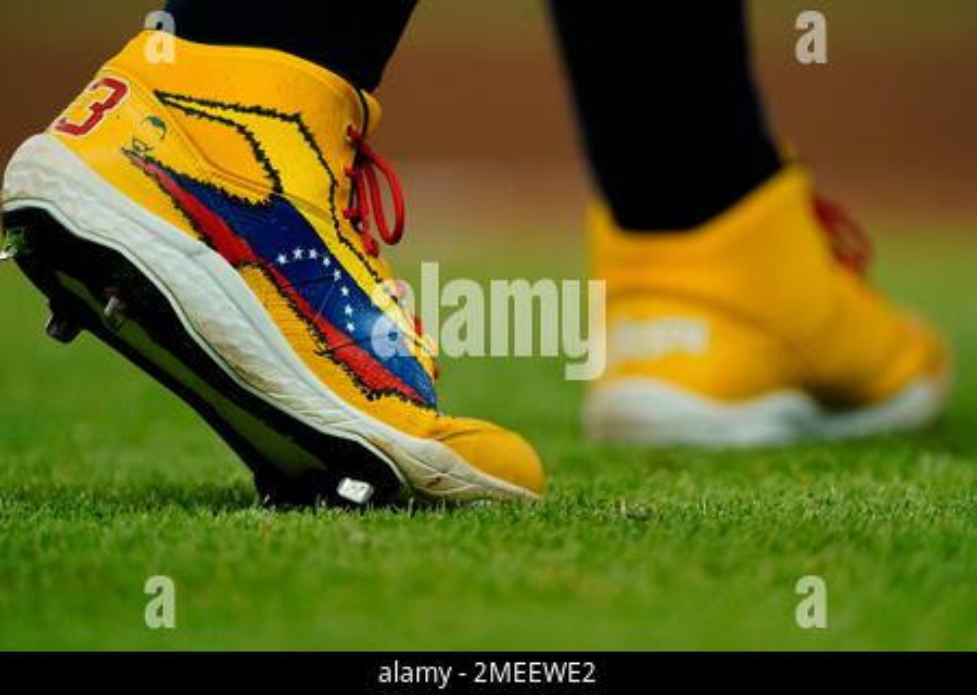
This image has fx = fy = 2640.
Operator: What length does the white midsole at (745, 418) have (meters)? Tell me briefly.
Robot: Around 0.28 metres, longest side.
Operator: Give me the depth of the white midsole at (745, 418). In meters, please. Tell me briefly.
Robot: Somewhere near 2.11 metres.
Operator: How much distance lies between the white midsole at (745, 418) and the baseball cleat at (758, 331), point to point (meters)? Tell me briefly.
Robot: Just about 0.07 metres.
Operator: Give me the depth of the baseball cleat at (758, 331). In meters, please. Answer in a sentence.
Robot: It's roughly 2.13 metres from the lens.
